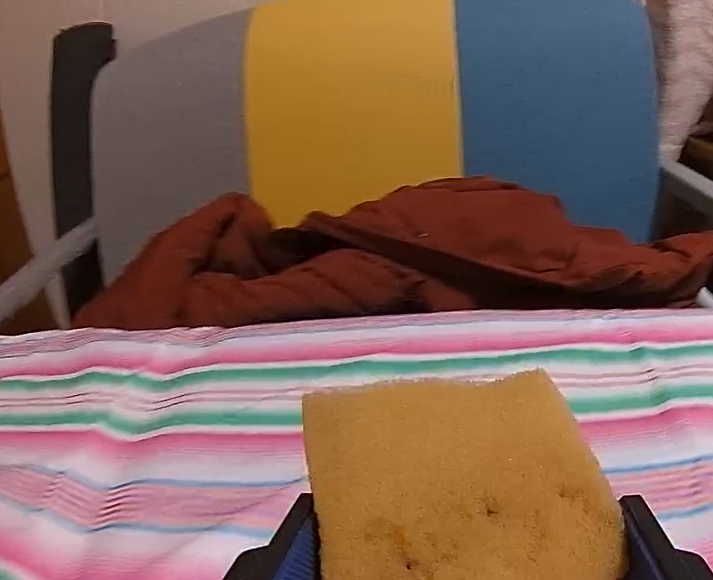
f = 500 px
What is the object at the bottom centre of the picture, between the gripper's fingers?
A yellowish-tan sponge
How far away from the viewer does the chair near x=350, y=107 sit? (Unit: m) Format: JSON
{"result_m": 0.839}
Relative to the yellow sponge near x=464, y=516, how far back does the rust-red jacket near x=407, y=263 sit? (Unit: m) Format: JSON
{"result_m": 0.384}
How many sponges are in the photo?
There is one sponge.
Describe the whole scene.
A gripper holds a yellowish-tan sponge in front of a surface covered by a cloth with pink, green, white and blue stripes. Behind it is a chair with a grey, yellow and blue backrest, and a rust-red garment lies crumpled on the chair.
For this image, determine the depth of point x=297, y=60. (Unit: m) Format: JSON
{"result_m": 0.842}
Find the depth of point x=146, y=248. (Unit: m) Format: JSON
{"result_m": 0.574}
